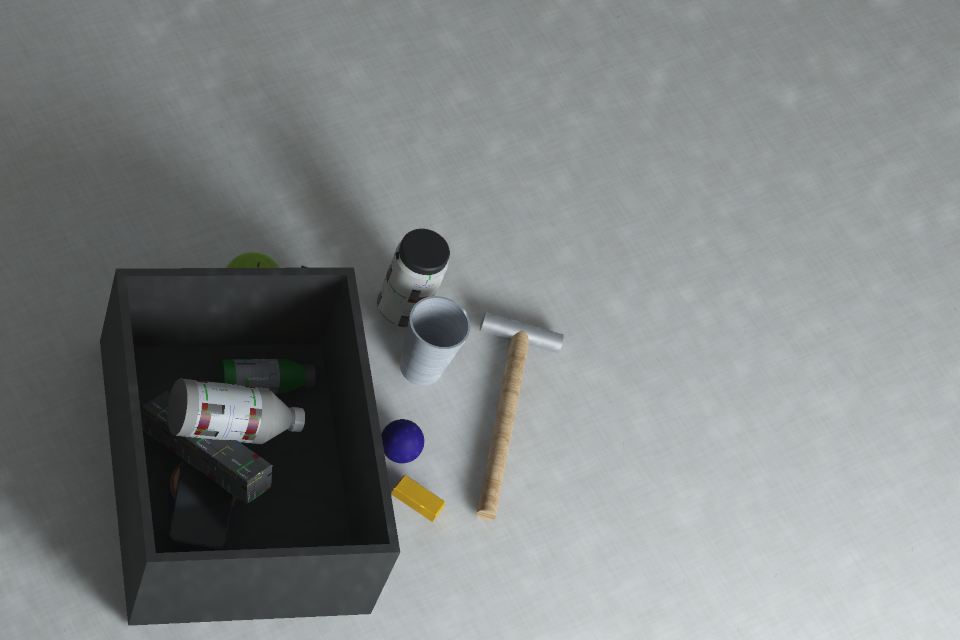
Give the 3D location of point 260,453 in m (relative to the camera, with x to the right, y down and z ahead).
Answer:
(-0.278, 0.169, 3.095)

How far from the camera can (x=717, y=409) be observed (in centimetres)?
330.8

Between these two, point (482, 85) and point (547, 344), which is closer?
point (547, 344)

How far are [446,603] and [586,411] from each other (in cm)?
36.0

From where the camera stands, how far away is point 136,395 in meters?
2.902

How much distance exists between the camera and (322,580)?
2.908 m

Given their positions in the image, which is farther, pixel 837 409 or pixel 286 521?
pixel 837 409

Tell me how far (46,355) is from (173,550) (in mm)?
313

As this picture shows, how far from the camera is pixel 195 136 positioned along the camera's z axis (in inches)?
131.40

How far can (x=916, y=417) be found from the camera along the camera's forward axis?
11.100 feet

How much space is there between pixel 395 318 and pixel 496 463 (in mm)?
246

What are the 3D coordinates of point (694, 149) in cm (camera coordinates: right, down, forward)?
(31.1, -24.7, 354.4)

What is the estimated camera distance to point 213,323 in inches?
122.67

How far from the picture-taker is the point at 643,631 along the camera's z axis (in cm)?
309.7

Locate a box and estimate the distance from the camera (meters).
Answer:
[211, 454], 2.964 meters

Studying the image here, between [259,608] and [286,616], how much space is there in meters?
0.046

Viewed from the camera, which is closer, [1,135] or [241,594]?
[241,594]

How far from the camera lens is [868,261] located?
3.512 meters
